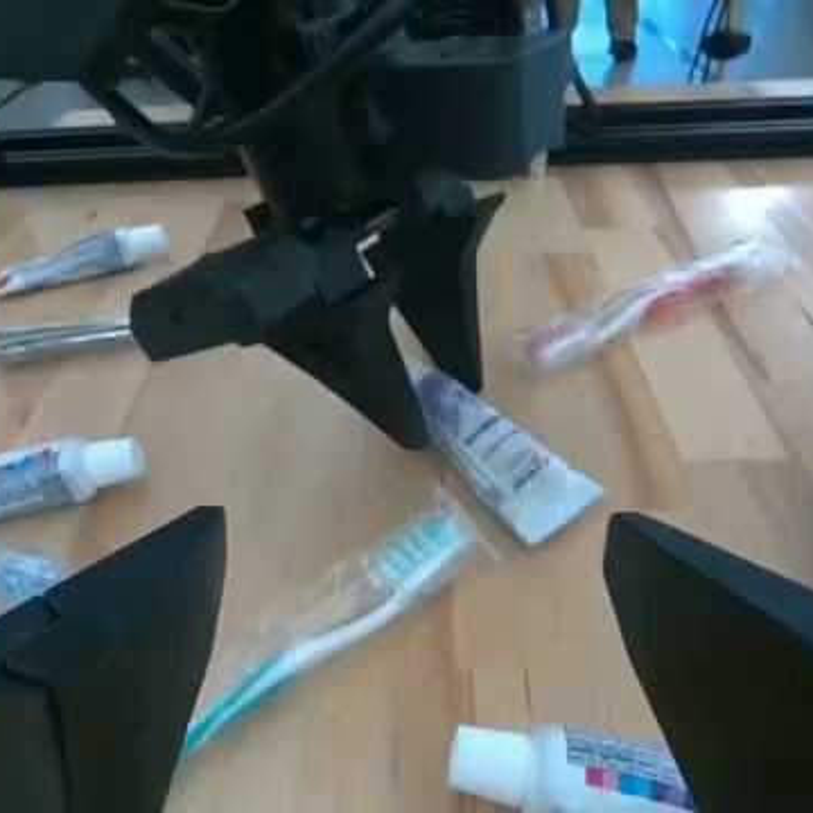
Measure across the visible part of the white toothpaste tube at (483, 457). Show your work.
Actual span ≈ 2.9 cm
Opposite edges: (468, 479), (510, 420)
Span in the image = √((510 − 468)² + (479 − 420)²) = 72 px
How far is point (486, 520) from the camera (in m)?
0.269
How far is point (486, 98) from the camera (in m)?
0.207
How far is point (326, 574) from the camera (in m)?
0.253
